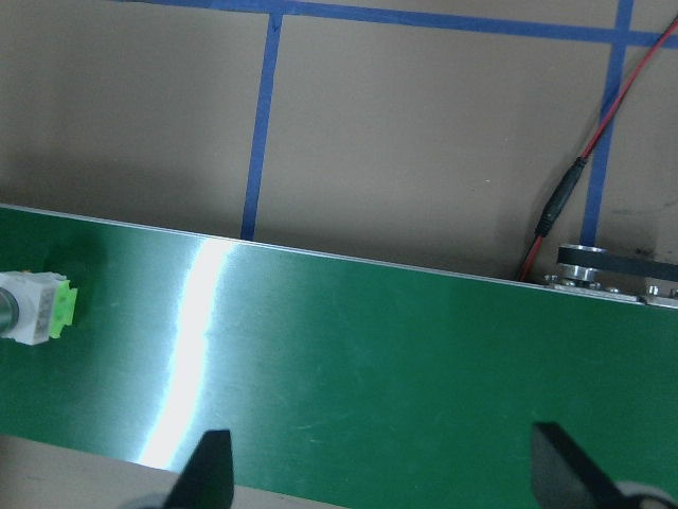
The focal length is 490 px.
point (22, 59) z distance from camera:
39 centimeters.
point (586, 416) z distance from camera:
28 centimeters.
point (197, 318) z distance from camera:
31 centimeters.
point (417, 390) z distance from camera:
29 centimeters.
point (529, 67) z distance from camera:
34 centimeters.
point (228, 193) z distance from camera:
37 centimeters.
